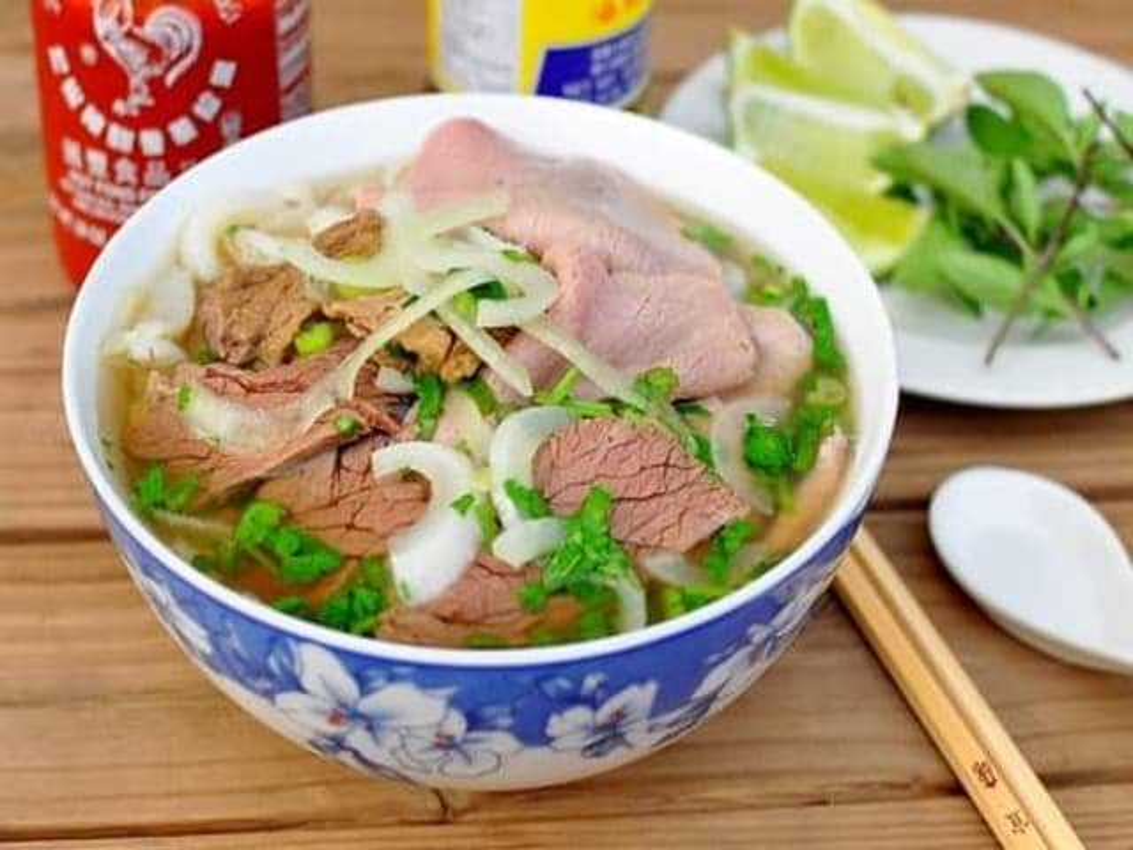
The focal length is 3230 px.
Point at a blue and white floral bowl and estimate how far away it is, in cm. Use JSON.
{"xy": [531, 684], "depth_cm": 68.4}
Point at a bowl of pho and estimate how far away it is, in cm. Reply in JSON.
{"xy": [482, 429], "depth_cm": 73.8}
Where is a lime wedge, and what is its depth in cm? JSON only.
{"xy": [815, 135], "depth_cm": 95.7}
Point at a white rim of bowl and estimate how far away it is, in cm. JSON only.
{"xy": [516, 654], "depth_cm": 67.9}
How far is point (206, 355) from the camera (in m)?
0.781
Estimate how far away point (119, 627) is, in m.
0.798
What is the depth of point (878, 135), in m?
0.959
